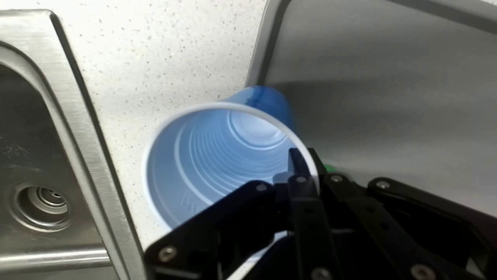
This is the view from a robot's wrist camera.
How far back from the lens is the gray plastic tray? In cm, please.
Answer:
30.1
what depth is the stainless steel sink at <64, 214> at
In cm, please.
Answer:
51.0
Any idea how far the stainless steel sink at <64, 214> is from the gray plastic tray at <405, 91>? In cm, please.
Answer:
57.4
